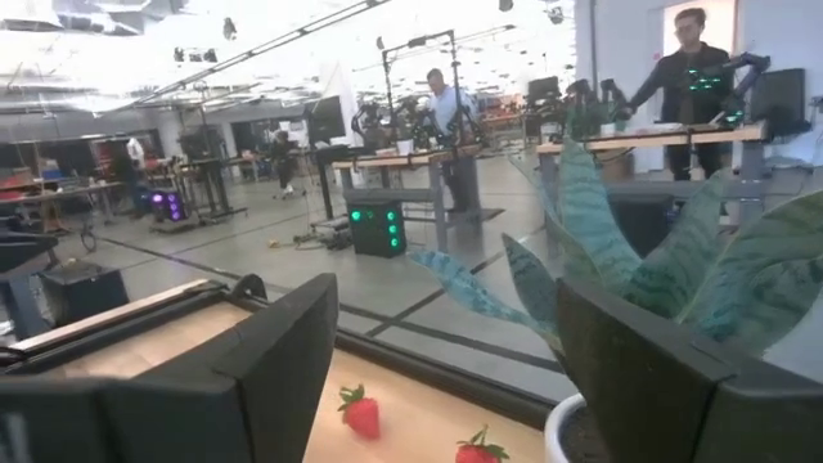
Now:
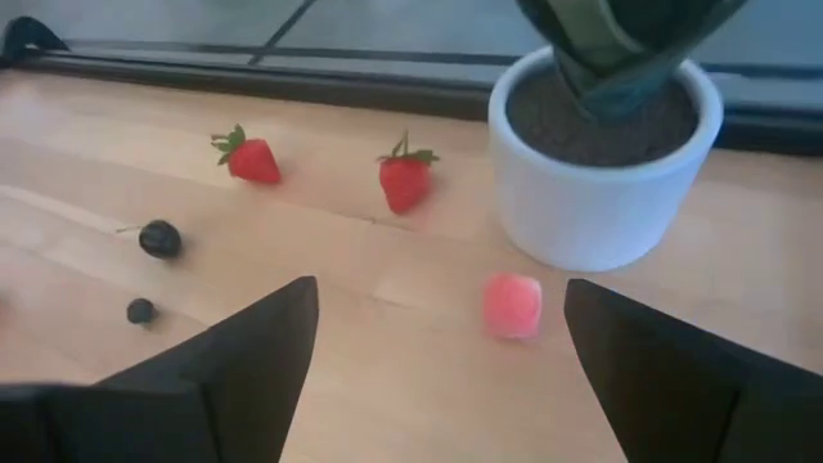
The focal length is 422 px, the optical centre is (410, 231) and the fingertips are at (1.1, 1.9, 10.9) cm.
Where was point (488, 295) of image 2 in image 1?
out of view
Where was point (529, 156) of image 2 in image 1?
out of view
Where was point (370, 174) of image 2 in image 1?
[447, 451]
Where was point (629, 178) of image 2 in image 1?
out of view
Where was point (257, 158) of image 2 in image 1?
[367, 414]
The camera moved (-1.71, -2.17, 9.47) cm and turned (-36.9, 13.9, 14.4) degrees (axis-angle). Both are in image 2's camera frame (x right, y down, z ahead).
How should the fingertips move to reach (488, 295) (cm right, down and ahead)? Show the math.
In image 1: out of view, so can't triangulate
Depth ≈ 21.5 cm
Right of the camera = (x − centre x) × depth / focal length = (488 − 410) × 21.5 / 422 = 4.0 cm
Down from the camera = (y − centre y) × depth / focal length = (295 − 231) × 21.5 / 422 = 3.3 cm
From the fingertips = (right, down, depth) − fingertips = (4.0, 3.3, 21.5) − (1.1, 1.9, 10.9) = (2.9, 1.4, 10.6) cm
Would the fingertips close on that exact spot? no
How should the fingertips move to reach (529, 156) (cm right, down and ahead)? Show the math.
In image 1: out of view, so can't triangulate
Depth ≈ 17.2 cm
Right of the camera = (x − centre x) × depth / focal length = (529 − 410) × 17.2 / 422 = 4.9 cm
Down from the camera = (y − centre y) × depth / focal length = (156 − 231) × 17.2 / 422 = -3.1 cm
From the fingertips = (right, down, depth) − fingertips = (4.9, -3.1, 17.2) − (1.1, 1.9, 10.9) = (3.8, -5.0, 6.3) cm
Would the fingertips close on that exact spot? no
